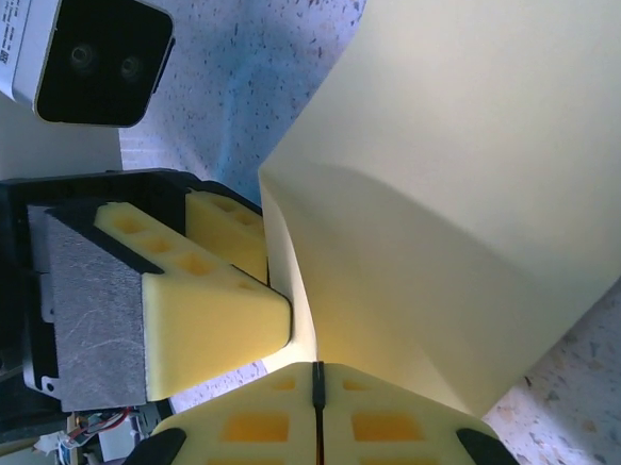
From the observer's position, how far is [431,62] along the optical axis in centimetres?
10.5

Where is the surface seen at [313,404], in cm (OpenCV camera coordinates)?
(0.1, 2.9, 7.0)

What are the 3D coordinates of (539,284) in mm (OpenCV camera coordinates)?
(48, 11, 87)

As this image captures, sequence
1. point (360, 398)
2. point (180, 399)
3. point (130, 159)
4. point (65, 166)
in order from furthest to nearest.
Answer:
point (130, 159), point (180, 399), point (65, 166), point (360, 398)

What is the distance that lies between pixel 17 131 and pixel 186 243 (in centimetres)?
6.6

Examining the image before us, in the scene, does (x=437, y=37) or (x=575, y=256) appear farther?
(x=437, y=37)

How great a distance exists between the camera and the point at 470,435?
61 mm

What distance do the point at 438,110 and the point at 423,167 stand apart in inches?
0.59

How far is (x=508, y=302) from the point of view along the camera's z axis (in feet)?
0.304

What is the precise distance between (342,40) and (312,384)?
10.6 cm

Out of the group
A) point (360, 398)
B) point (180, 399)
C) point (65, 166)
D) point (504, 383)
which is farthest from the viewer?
point (180, 399)

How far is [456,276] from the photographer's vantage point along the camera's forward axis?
10.3cm

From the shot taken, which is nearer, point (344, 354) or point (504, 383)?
point (504, 383)

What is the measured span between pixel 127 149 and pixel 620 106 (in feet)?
1.379

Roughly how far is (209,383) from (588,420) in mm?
231

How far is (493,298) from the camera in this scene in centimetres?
9.5

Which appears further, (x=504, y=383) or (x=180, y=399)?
(x=180, y=399)

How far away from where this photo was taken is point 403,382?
116mm

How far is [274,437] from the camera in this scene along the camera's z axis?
0.071m

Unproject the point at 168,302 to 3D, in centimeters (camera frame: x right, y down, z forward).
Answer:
(-3.4, 1.7, 10.1)

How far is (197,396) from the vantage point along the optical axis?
11.54 inches

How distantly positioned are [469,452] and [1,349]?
0.456ft

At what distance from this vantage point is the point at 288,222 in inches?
6.00
